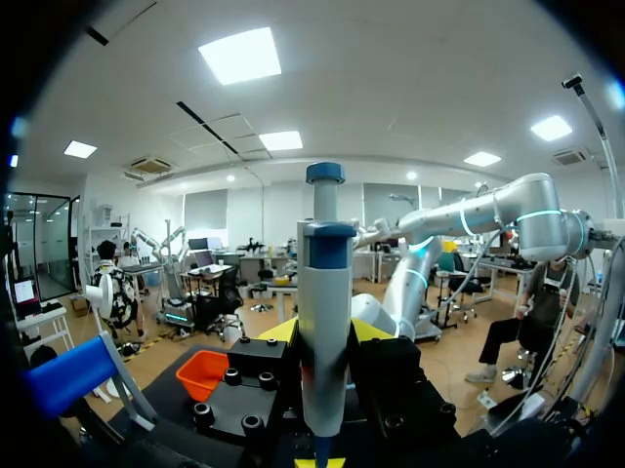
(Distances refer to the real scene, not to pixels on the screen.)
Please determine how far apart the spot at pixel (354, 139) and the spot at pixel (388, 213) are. 8.9 feet
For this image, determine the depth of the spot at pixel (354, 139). 9.5 feet
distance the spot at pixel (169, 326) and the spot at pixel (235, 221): 11.4 feet
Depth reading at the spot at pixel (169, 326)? 6.8 feet
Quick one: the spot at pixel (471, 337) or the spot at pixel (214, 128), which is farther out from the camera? The spot at pixel (214, 128)
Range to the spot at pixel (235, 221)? 16.7 feet
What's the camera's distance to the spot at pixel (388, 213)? 17.0 feet
